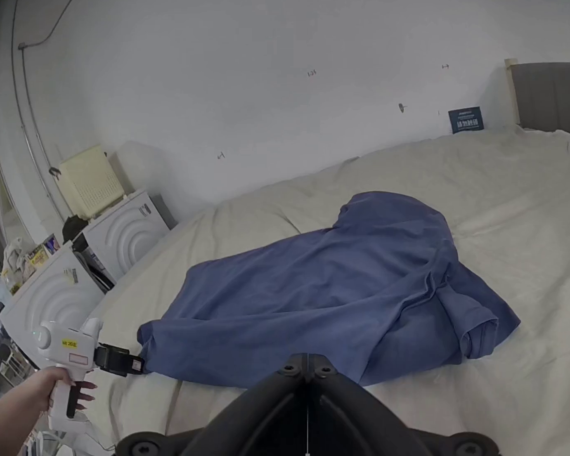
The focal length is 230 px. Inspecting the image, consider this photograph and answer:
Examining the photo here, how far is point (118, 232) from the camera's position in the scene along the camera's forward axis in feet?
3.843

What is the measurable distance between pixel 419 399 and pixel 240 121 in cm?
129.2

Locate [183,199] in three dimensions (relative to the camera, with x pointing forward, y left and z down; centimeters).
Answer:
(154.0, 70.7, -20.7)

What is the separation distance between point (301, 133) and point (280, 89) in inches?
9.67

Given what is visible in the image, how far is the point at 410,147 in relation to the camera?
33.55 inches

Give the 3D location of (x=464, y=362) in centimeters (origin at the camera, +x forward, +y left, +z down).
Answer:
(16.4, -18.2, 13.4)

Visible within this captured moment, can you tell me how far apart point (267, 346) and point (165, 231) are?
4.869 ft

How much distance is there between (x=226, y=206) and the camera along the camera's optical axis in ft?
3.890

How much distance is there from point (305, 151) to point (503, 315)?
43.50 inches

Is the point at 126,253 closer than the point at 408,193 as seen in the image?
No

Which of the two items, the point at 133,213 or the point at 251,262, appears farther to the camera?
the point at 133,213

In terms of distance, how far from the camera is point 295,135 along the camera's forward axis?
44.28 inches

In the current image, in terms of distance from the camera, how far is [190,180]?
56.77 inches

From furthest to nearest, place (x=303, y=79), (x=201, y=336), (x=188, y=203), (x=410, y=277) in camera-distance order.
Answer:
(x=188, y=203), (x=303, y=79), (x=201, y=336), (x=410, y=277)

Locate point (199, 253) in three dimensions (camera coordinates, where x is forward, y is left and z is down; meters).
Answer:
(0.744, 0.282, 0.078)

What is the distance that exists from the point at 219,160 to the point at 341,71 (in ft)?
2.674

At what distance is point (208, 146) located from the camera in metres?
1.288

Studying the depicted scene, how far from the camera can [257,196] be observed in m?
1.081

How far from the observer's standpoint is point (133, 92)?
1211 mm

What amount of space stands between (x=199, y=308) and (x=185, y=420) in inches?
8.88

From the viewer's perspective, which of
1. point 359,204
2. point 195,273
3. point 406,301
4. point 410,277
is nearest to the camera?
point 406,301

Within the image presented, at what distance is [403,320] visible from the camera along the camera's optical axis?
22.3 cm

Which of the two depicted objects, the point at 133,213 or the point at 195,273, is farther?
the point at 133,213
